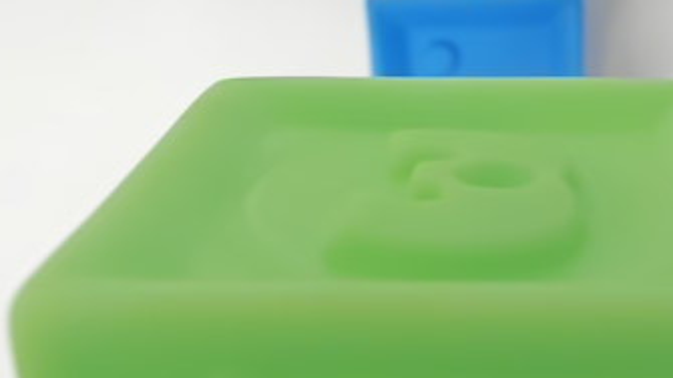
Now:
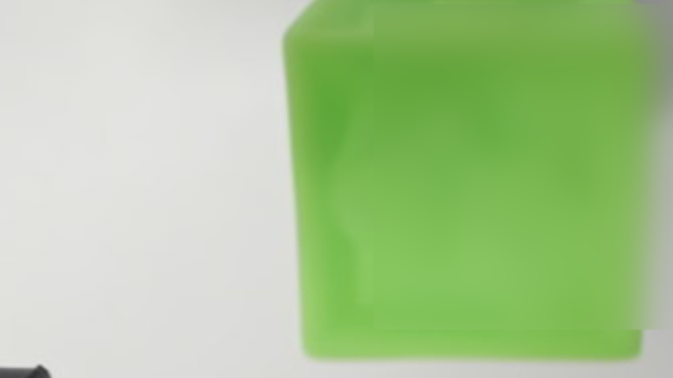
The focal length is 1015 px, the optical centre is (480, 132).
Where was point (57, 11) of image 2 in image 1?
out of view
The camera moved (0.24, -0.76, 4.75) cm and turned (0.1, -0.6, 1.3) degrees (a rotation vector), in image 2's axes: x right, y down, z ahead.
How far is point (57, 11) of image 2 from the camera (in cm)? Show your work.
Same point in image 1: out of view, so can't triangulate
Depth by eye ~ 25.1 cm
